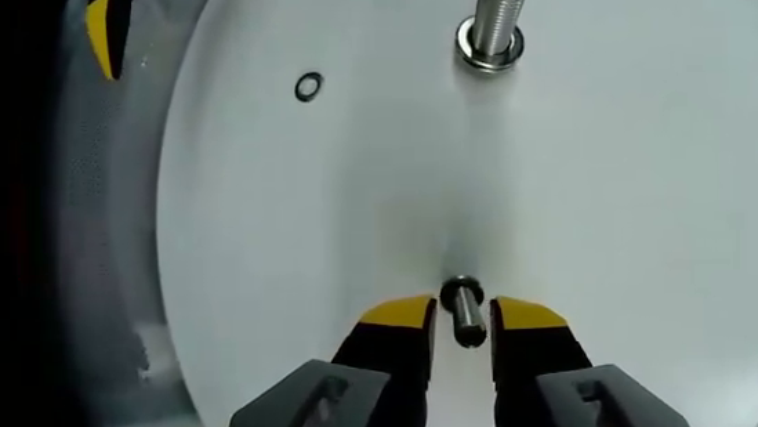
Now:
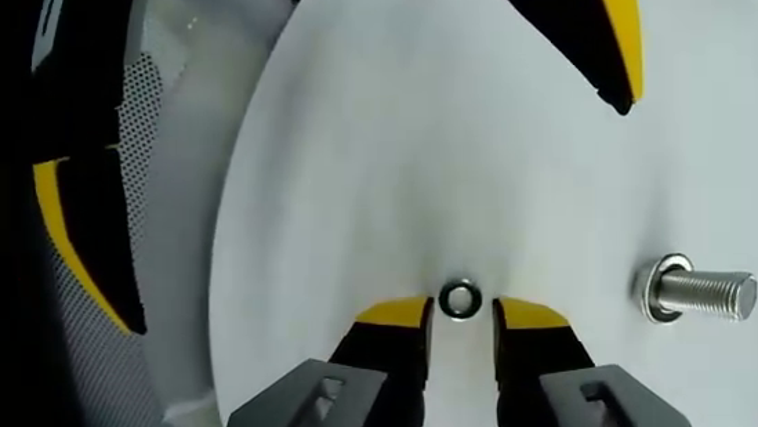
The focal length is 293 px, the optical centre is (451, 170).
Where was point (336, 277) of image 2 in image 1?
[235, 101]
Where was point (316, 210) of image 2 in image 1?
[228, 68]
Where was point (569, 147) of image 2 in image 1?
out of view
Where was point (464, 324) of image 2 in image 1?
[313, 102]
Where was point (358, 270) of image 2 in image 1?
[248, 90]
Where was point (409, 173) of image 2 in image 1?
[282, 25]
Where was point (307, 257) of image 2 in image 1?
[220, 98]
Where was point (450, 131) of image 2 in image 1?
out of view
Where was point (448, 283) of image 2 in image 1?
[302, 77]
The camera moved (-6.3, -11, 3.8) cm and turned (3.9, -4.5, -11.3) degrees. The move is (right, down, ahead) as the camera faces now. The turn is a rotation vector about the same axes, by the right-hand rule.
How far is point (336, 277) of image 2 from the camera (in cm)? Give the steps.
Match in image 1: (235, 101)
Lens distortion: too large to triangulate
Depth by eye ≈ 12.4 cm
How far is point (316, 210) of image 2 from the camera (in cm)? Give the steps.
Match in image 1: (228, 68)
Lens distortion: too large to triangulate
Depth by eye ≈ 13.2 cm
